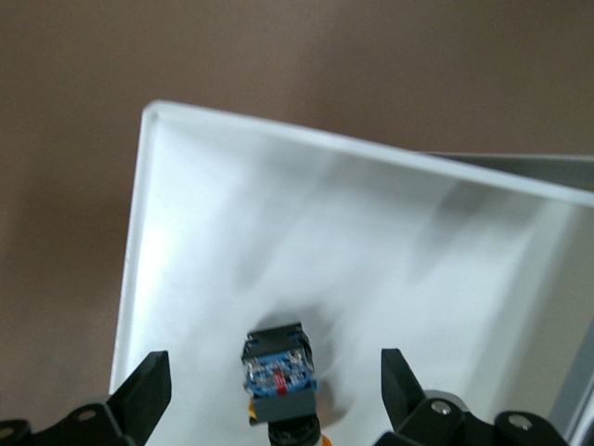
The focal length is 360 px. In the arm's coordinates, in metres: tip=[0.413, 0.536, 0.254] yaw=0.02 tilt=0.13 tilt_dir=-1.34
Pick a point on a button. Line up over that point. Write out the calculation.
Button: pixel (278, 373)
Spot straight below the gripper: (277, 301)
Gap right in the image ≈ 0.000 m
Gap up in the image ≈ -0.034 m
Image right, in the arm's axes = (cos(yaw), sin(yaw)) = (cos(0.02), sin(0.02)) = (1.000, 0.020)
Image up, in the arm's axes = (-sin(yaw), cos(yaw)) = (-0.020, 1.000)
Move = gap right × image right + gap up × image up = 0.000 × (1.000, 0.020) + (-0.034) × (-0.020, 1.000) = (0.001, -0.034) m
Target = tip + move = (0.413, 0.536) + (0.001, -0.034) = (0.414, 0.502) m
Length of the move = √(0.001² + (-0.034)²) = 0.034 m
Lined up before moving (within 0.02 m)? 0.034 ≥ 0.02, so no
